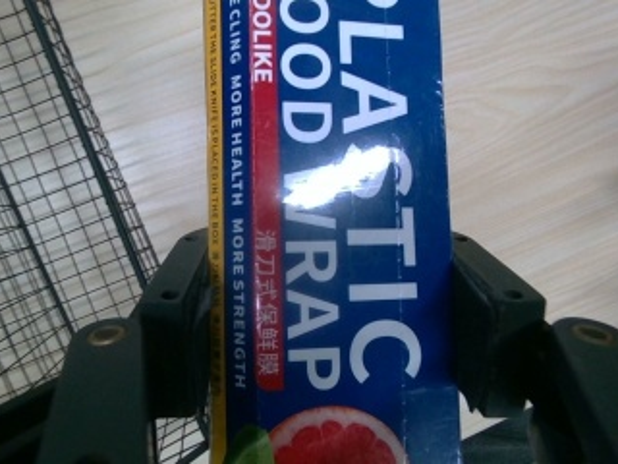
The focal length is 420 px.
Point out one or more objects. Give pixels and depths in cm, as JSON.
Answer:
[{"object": "box", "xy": [354, 194], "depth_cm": 8.4}]

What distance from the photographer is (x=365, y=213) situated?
0.276ft

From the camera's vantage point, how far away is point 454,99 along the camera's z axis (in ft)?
1.090

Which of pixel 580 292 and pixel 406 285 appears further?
pixel 580 292

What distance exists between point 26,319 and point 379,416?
28.2 centimetres

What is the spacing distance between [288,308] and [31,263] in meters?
0.264

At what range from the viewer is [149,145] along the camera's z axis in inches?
11.10

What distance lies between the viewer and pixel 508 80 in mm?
342

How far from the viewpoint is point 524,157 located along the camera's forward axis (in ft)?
1.145

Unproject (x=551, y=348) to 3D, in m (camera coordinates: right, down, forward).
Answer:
(0.039, 0.019, 0.070)

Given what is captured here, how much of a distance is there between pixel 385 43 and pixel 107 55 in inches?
9.87

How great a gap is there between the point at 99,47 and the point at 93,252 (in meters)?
0.138

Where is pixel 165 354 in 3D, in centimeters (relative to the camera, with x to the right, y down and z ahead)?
(-2.5, 2.1, 7.0)

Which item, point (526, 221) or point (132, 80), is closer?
point (132, 80)

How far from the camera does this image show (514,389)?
7.7cm

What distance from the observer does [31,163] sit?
266 mm

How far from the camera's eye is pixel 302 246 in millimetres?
80

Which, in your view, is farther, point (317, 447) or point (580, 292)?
point (580, 292)
